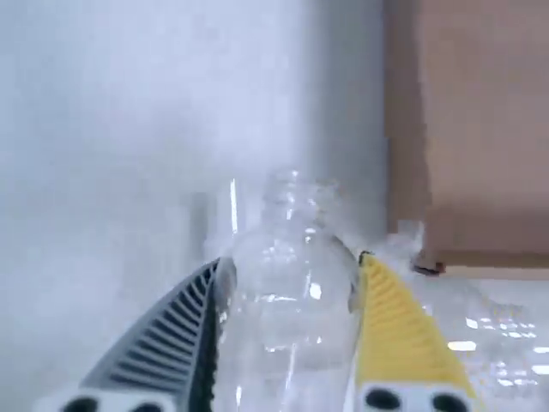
Can you tell me which is farther away, point (93, 245) or point (147, 372)? Point (93, 245).
depth of the box wall at (480, 129)
Answer in millimetres. No need to be exact. 206 millimeters.
What's the camera depth reading for point (534, 144)? Answer in millimetres. No need to be exact. 206 millimeters.
From where this photo was taken, how far away is point (512, 96)? Answer in millimetres. No need to be exact. 208 millimeters.
Estimate the camera's range to point (196, 63). Answer in millimetres. No need to be exact. 216 millimeters.
How far away from the viewer does point (81, 199) sit? Answer in millimetres. No need to be exact. 208 millimeters.
Quick one: depth of point (159, 102)? Answer in millimetres. No need to be exact. 214 millimeters.
Length of the straight line joining point (512, 96) and the box wall at (480, 129)? Answer in millimetres. No need to be exact. 25 millimeters.
